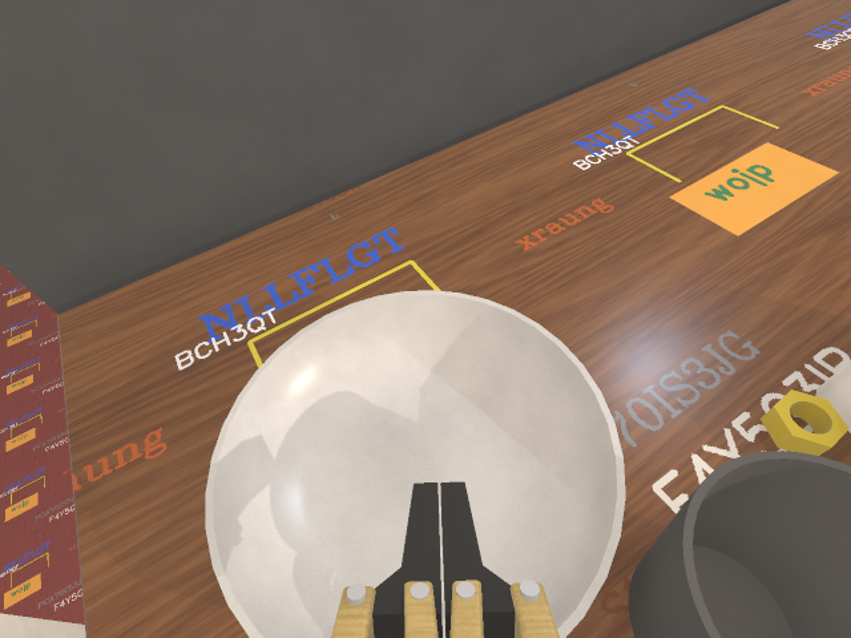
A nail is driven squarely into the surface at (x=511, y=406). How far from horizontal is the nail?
60 deg

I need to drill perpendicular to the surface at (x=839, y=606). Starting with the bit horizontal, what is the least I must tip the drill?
5 deg

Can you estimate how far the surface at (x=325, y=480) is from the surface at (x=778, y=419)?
9 inches

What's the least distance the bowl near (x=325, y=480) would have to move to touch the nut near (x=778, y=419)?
4 inches

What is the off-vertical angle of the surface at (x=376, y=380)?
61 deg

